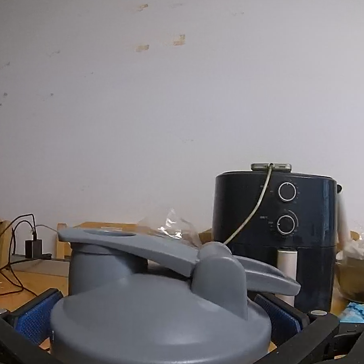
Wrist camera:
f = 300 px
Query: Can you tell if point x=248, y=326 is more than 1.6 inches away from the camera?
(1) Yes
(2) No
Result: (1) Yes
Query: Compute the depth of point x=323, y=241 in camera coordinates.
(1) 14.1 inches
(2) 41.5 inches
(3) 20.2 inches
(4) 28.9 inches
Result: (3) 20.2 inches
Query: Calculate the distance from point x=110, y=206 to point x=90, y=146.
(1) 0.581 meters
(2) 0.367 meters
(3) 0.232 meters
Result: (3) 0.232 meters
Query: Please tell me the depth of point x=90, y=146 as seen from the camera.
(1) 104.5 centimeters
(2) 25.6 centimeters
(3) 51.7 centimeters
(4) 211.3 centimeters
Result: (1) 104.5 centimeters
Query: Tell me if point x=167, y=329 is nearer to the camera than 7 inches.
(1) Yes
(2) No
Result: (1) Yes
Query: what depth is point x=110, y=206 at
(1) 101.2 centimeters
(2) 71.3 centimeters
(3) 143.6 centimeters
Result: (1) 101.2 centimeters
